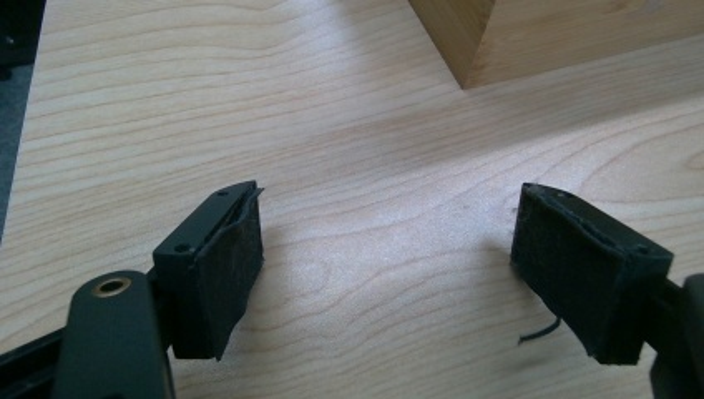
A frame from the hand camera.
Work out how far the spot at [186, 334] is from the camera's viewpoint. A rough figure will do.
~6 cm
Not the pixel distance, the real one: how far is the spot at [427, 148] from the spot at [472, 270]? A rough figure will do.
~4 cm
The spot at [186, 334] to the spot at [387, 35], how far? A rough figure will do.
~13 cm
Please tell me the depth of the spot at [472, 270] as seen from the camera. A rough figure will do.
~10 cm
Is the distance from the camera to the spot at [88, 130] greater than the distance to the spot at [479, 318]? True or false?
True
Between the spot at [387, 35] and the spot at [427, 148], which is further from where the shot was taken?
The spot at [387, 35]
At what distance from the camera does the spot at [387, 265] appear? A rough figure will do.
~10 cm
